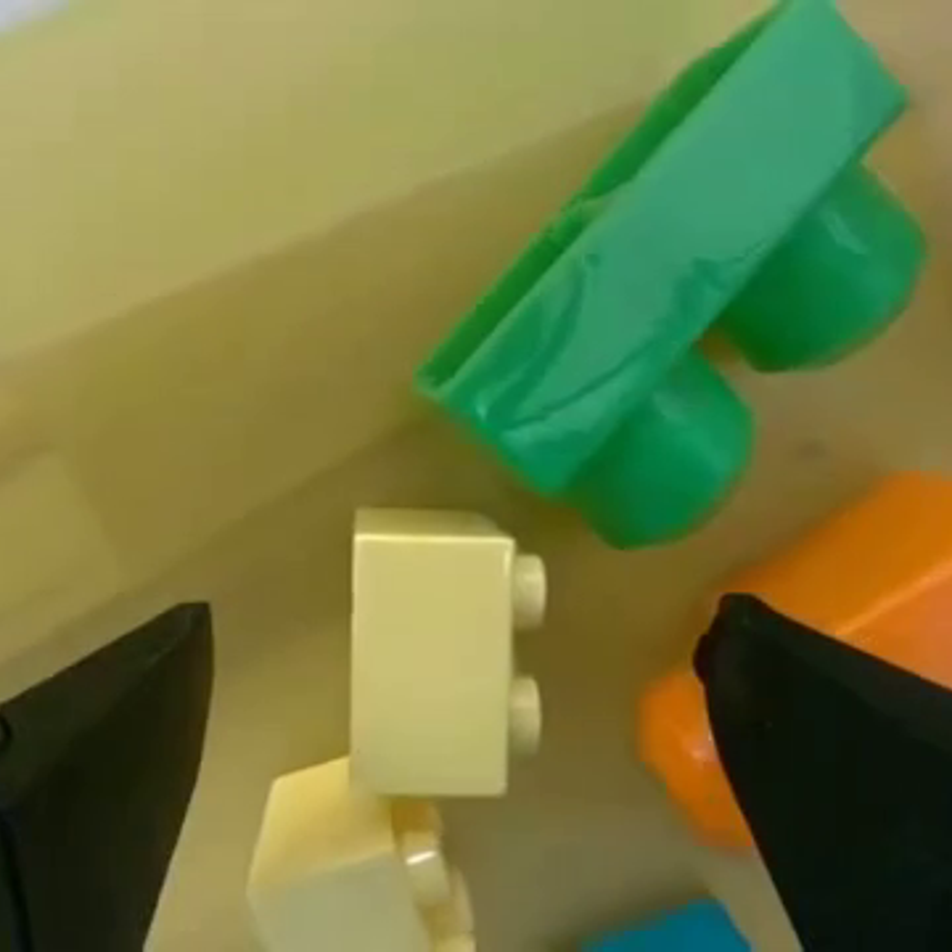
[request] Measuring each object's horizontal distance from the right edge of the image, which is closer, the orange block seen at (948, 577) or the green block seen at (731, 228)?
[reply] the orange block
[request] If someone behind the camera can't find the orange block seen at (948, 577), should I say check to the left or right of the pale yellow block seen at (450, 591)?
[reply] right
[request] Would a leftward swipe starting at the green block seen at (731, 228), as seen by the camera, head toward the pale yellow block seen at (450, 591)?
[reply] yes
[request] If pixels are streamed from the bottom row upward, does the green block seen at (731, 228) arrive after the pale yellow block seen at (450, 591)?
[reply] yes
